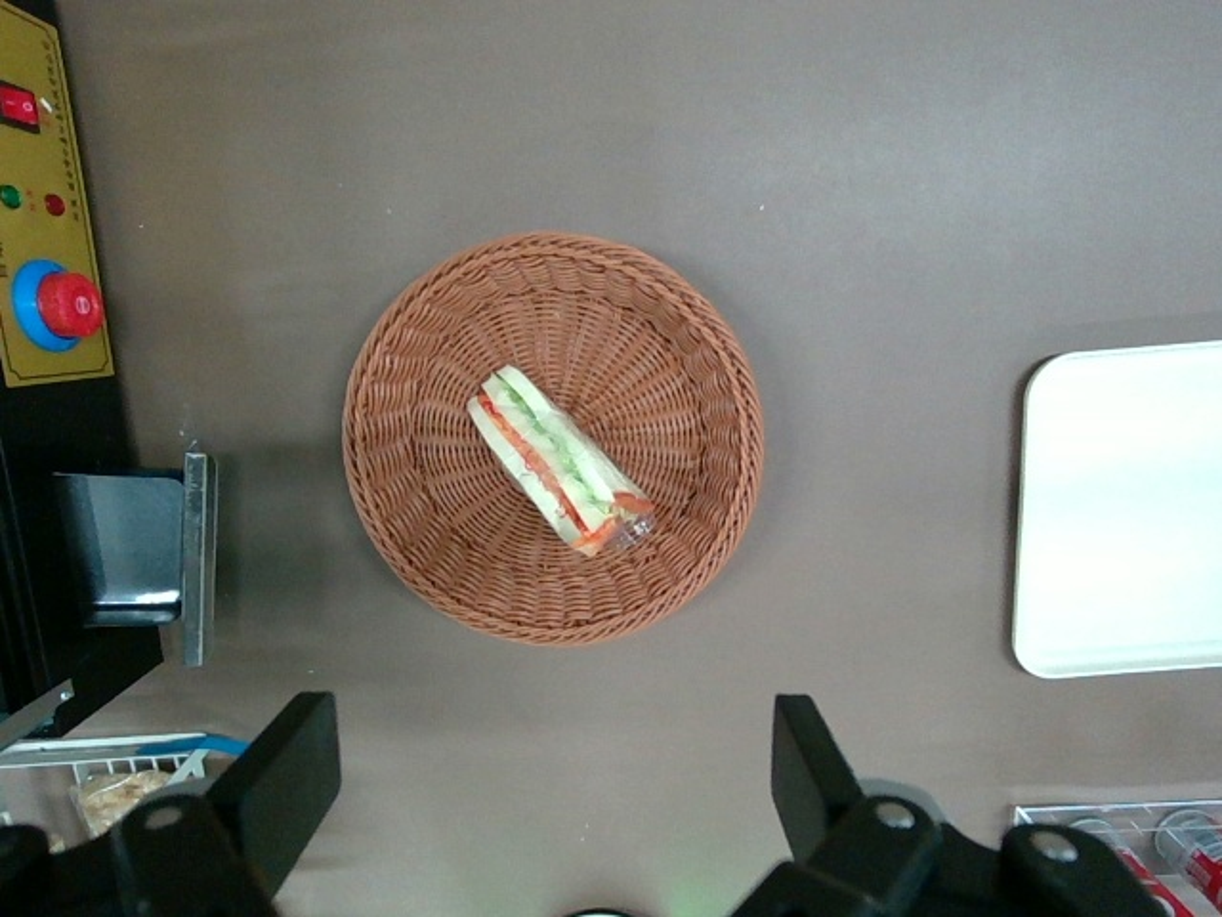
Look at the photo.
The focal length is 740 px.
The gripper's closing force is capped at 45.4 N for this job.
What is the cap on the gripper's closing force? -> The closing force is capped at 45.4 N.
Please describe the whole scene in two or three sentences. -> A sandwich lies in a round brown wicker basket on a grey surface, with a white tray off to the right. On the left is a black machine with a yellow control panel and a metal part sticking out. Two black gripper fingers reach in from the bottom, near containers in both lower corners.
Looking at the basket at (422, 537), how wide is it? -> 293mm
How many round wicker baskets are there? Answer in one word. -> One
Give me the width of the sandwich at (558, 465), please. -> 53mm
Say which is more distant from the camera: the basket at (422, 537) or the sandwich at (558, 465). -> The basket
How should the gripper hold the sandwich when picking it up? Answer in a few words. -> Gently, across its narrow sides, without squashing it.
